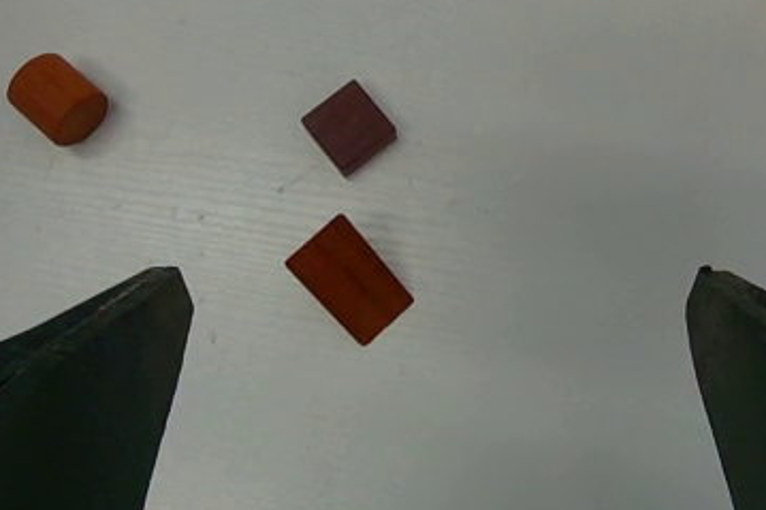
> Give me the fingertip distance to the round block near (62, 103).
Something like 249mm.
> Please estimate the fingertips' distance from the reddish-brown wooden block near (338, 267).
approx 185mm
